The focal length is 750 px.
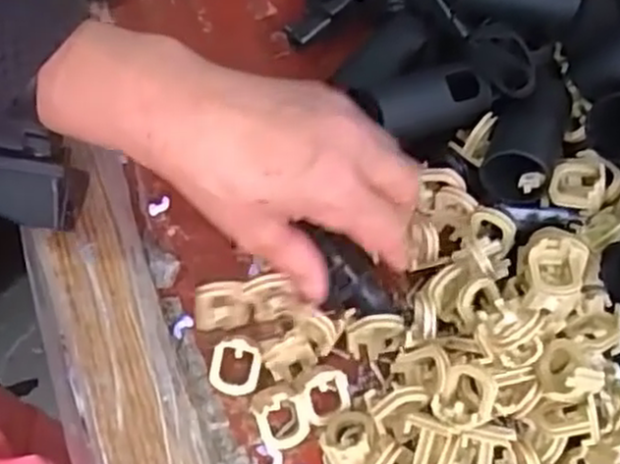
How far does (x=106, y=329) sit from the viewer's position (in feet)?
1.060

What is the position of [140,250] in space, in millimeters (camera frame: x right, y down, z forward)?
(-79, 9, 345)

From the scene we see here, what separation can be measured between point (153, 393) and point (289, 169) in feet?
0.365

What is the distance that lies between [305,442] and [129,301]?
98mm

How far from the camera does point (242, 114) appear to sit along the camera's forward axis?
11.23 inches

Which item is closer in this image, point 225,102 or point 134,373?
point 225,102

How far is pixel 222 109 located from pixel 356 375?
0.445 ft

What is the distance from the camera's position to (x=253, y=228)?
30.4cm

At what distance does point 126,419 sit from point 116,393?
12 mm

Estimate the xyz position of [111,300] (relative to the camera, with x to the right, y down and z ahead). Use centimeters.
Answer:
(-8.8, 3.0, 32.8)

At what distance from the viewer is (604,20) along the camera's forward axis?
1.221 feet

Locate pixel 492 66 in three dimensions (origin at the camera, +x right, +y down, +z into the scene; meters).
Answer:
(0.086, -0.079, 0.359)

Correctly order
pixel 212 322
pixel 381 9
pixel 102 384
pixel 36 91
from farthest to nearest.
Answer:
pixel 381 9 → pixel 212 322 → pixel 102 384 → pixel 36 91

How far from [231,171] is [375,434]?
12.6cm

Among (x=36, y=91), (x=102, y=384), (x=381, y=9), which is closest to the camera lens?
(x=36, y=91)

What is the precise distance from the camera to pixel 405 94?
35.3 centimetres

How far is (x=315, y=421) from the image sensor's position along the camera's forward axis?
32.7 centimetres

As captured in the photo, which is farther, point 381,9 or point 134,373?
point 381,9

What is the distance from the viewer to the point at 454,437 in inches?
11.95

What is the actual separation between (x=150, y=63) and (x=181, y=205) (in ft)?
0.324

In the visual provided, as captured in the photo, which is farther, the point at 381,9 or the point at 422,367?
the point at 381,9

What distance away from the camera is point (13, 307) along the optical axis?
104.1 cm

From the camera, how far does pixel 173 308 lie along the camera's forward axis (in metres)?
0.346
